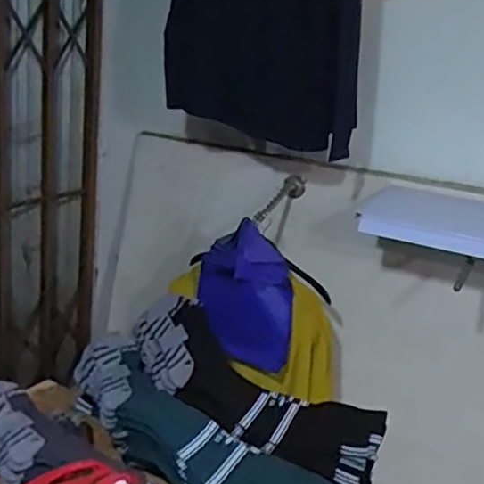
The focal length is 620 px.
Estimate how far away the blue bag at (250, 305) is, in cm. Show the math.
Opposite edges: (248, 218), (242, 362)
Real size ≈ 34.3 cm
Apparent size = √((248 - 242)² + (362 - 218)²) = 144 px
Depth = focal length × real size / apparent size = 620 × 34.3 / 144 = 147.7 cm
